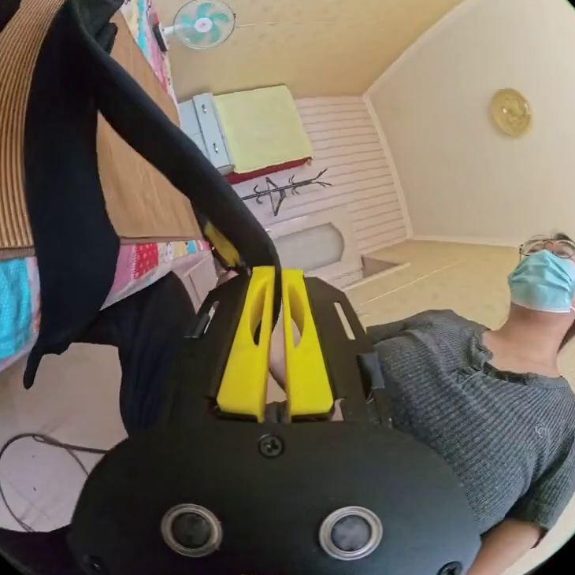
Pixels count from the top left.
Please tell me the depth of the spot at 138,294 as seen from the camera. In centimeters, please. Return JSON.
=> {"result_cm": 44}
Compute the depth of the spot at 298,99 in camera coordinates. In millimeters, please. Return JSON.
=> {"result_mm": 2248}
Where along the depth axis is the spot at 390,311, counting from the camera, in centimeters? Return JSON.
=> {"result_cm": 145}
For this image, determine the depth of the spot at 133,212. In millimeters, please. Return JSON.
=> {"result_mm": 375}
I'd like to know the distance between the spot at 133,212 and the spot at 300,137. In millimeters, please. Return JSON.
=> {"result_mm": 2261}
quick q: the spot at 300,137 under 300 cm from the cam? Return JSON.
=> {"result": true}
